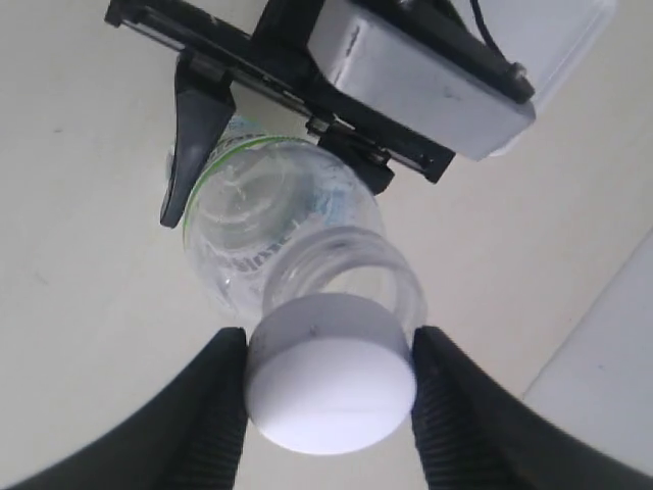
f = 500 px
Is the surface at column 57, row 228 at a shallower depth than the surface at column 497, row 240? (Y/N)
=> Y
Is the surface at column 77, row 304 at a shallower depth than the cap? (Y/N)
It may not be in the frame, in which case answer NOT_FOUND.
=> N
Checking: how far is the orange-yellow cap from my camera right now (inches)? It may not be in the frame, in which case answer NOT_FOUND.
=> NOT_FOUND
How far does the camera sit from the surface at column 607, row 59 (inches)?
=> 17.4
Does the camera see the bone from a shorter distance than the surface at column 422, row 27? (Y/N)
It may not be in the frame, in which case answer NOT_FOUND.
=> NOT_FOUND
